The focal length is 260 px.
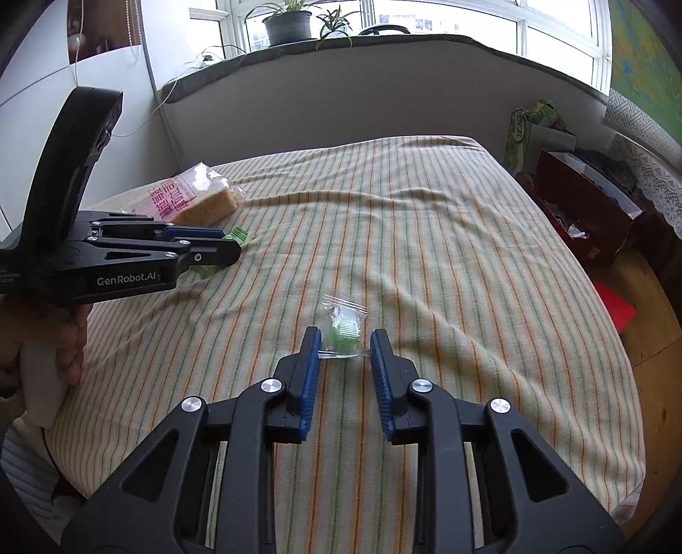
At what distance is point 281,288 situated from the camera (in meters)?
0.156

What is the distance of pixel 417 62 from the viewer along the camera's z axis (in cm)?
50.2

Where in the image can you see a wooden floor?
(657,340)

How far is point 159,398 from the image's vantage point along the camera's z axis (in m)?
0.107

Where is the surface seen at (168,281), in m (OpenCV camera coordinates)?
(-0.087, 0.006, 0.111)

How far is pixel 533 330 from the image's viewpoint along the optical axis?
0.110m

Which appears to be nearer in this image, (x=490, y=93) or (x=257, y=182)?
(x=257, y=182)

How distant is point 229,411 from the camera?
67 millimetres

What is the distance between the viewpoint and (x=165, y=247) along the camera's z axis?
12.5 cm

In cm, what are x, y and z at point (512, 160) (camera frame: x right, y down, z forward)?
(51.3, -32.6, 61.8)

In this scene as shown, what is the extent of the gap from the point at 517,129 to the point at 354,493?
2.777 ft

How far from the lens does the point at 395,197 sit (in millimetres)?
219

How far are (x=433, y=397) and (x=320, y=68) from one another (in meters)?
0.731

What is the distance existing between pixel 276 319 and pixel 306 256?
53 millimetres

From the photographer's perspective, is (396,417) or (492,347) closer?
(396,417)

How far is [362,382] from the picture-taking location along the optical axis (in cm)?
11.2

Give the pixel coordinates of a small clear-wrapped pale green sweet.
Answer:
(344, 330)

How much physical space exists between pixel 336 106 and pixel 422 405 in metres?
0.723

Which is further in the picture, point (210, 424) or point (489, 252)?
point (489, 252)
